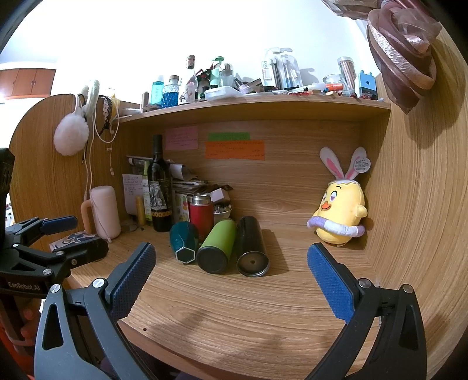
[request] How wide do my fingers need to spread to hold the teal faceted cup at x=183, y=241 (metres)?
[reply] About 0.064 m.
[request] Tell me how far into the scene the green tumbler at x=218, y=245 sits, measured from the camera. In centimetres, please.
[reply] About 34.3 cm.
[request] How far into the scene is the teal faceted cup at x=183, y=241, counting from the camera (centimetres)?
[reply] About 37.1 cm.
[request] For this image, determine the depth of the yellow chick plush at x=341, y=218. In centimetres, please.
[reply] About 37.8 cm.
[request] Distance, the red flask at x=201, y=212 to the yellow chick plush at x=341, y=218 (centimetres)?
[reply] About 35.1 cm.
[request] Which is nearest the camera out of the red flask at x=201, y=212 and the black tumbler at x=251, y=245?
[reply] The black tumbler.
